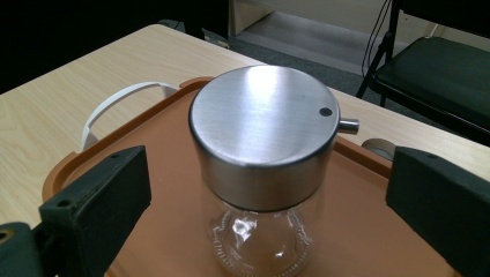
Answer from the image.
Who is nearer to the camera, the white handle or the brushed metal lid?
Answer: the brushed metal lid
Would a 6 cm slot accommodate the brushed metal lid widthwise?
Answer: yes
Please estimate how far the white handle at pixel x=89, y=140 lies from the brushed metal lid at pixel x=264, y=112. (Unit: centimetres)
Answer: 17.7 cm
